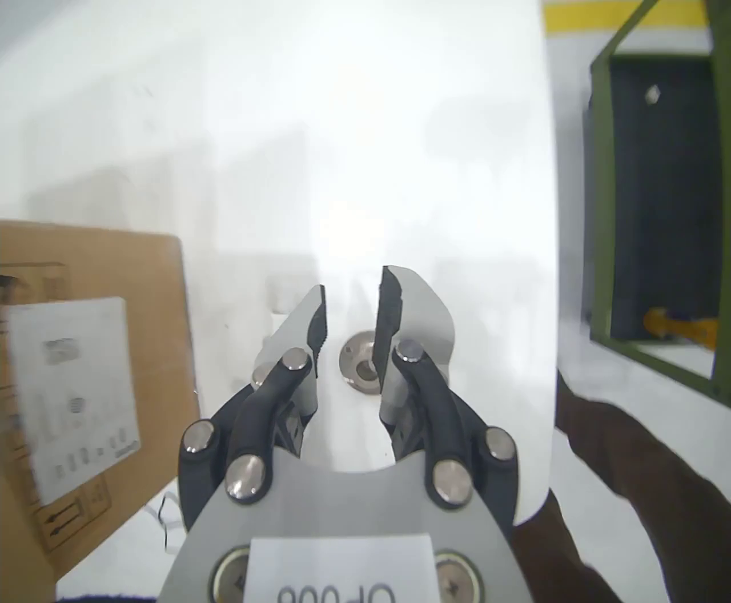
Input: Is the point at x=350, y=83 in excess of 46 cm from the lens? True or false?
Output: false
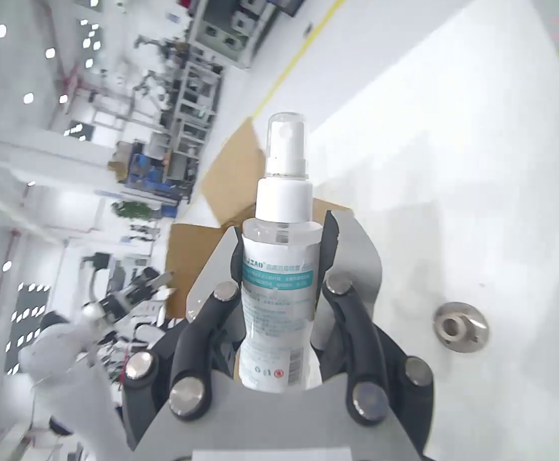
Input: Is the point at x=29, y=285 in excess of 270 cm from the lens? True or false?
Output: true
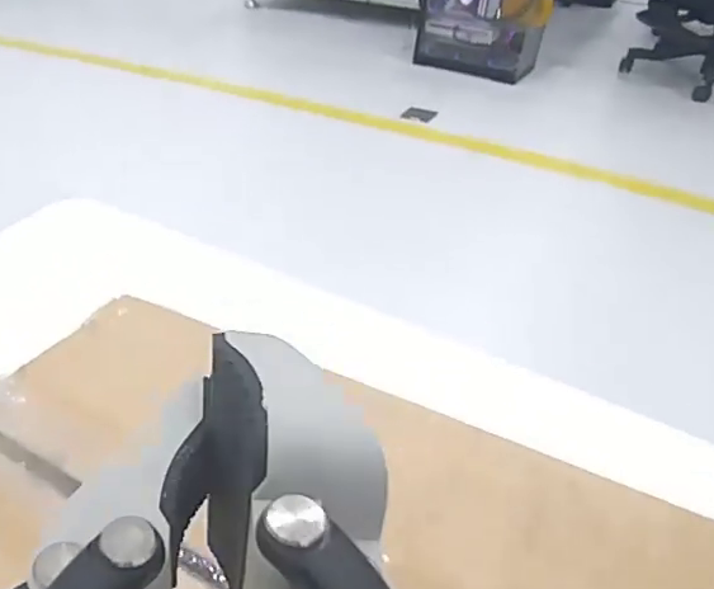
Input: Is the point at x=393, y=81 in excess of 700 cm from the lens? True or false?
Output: false
